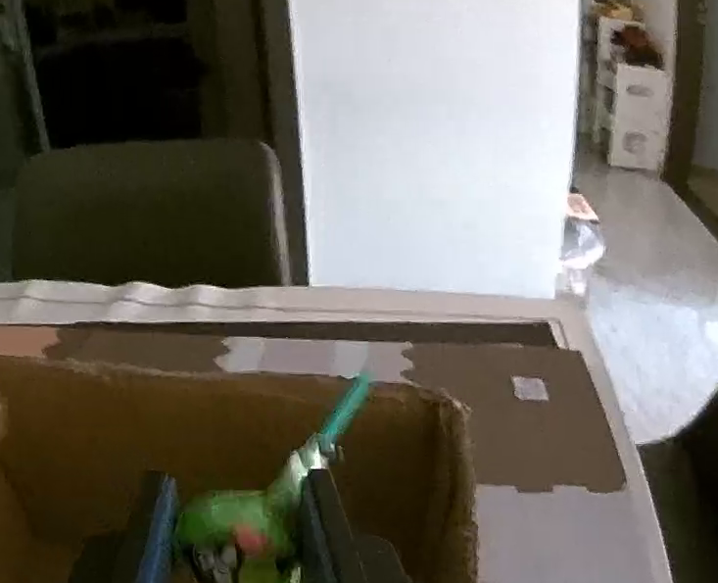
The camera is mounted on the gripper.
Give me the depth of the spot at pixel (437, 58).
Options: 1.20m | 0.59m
1.20m
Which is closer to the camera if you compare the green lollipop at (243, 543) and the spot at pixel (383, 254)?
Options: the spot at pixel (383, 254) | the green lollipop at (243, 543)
the green lollipop at (243, 543)
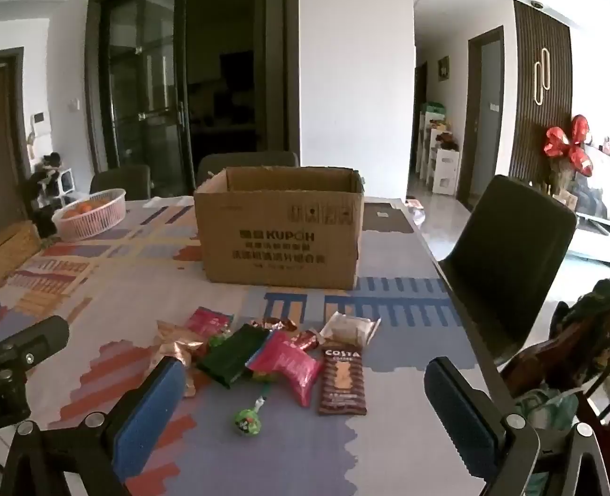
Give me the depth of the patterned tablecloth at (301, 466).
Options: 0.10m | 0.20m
0.20m
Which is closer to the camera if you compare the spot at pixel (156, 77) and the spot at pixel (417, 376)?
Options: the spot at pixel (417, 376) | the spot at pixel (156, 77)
the spot at pixel (417, 376)
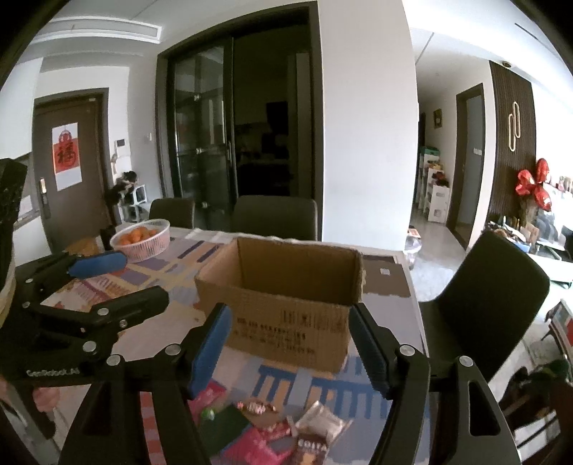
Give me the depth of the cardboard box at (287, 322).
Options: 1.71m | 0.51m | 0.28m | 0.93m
0.28m
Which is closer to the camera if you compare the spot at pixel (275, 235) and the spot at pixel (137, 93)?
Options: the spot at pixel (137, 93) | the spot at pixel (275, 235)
the spot at pixel (275, 235)
